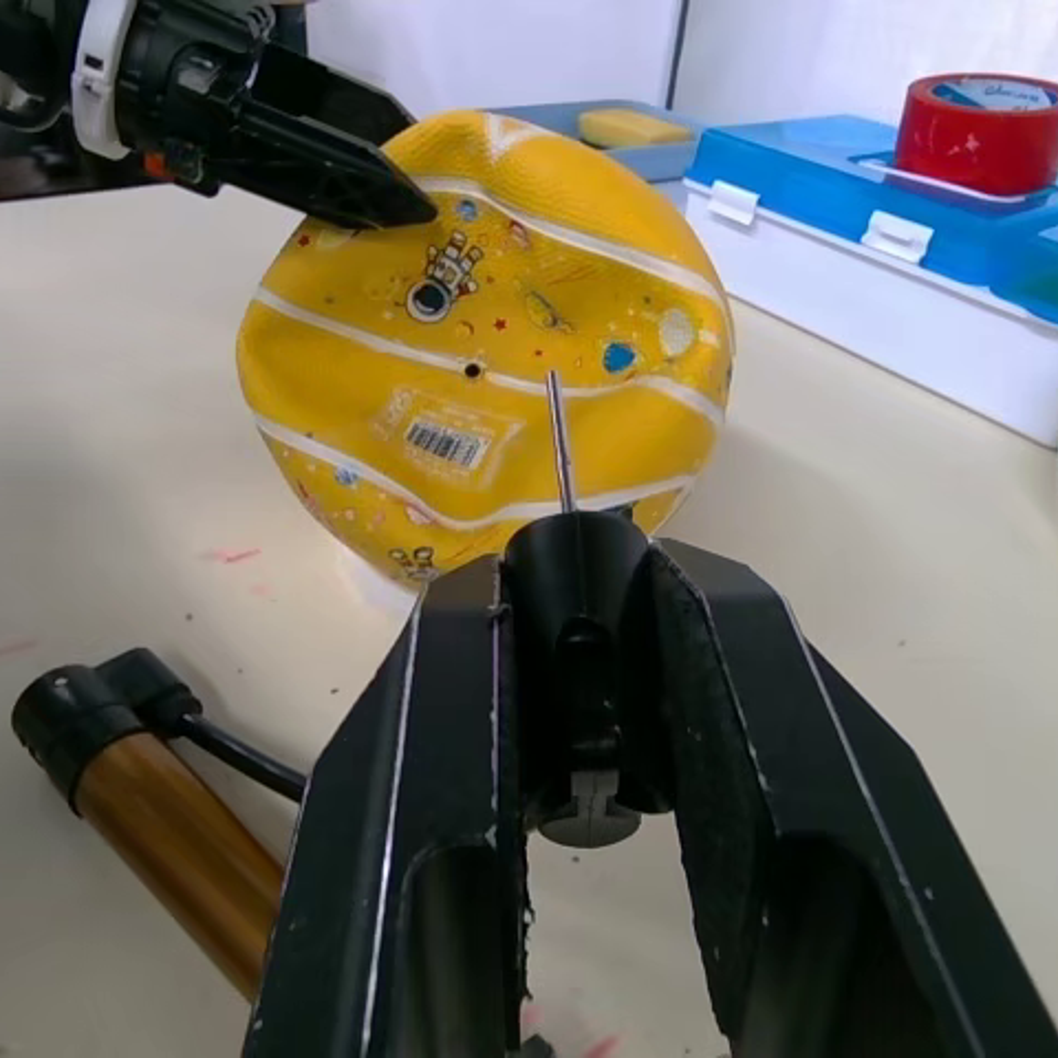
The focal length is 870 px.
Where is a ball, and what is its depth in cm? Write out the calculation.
Location: (492, 353)
Opposite edges: (323, 520), (669, 200)
Size in the image = sqrt((669 - 323)^2 + (520 - 200)^2) = 471 px
Physical size ≈ 15.2 cm
Depth = focal length * physical size / size in the image = 870 * 15.2 / 471 = 28.1 cm
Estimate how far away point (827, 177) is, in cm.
51.1
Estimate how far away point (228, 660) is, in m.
0.302
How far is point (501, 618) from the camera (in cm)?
7.7
